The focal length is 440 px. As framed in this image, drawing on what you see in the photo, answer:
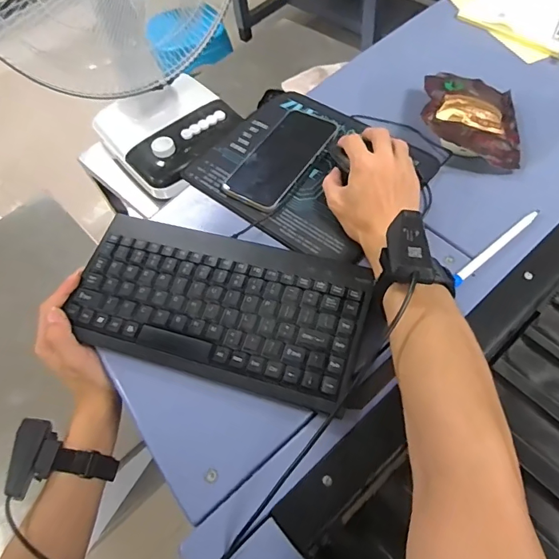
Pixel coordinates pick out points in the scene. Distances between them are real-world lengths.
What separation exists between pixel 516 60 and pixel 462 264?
35.7 cm

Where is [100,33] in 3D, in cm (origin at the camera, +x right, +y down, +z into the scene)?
(-32.6, -44.8, 80.6)

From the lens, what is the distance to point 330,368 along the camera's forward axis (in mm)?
383

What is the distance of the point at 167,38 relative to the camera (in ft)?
2.619

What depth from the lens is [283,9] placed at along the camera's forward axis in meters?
2.213

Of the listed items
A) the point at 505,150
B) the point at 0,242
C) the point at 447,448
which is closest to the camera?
the point at 447,448

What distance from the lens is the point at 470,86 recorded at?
557mm

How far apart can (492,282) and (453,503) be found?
0.872ft

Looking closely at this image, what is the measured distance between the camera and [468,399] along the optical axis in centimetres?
26.4

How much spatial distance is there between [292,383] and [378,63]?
491 millimetres

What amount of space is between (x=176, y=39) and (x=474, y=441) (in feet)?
2.706

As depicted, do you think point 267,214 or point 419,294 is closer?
point 419,294

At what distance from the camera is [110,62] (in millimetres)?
845

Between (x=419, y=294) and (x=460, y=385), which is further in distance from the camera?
(x=419, y=294)

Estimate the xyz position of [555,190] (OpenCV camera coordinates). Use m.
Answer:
(0.303, -0.098, 0.486)

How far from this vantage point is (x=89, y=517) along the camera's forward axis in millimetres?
429

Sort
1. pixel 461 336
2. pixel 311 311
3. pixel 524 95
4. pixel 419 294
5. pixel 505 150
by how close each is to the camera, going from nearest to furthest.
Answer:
pixel 461 336, pixel 419 294, pixel 311 311, pixel 505 150, pixel 524 95

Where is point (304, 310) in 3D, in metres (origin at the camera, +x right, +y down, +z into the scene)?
(0.024, 0.029, 0.415)

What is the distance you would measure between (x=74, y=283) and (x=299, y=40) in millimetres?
1091

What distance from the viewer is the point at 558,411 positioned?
38.5 centimetres

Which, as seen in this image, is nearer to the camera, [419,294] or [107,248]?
[419,294]

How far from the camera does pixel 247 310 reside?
421mm

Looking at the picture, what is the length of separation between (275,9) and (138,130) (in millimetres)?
1638
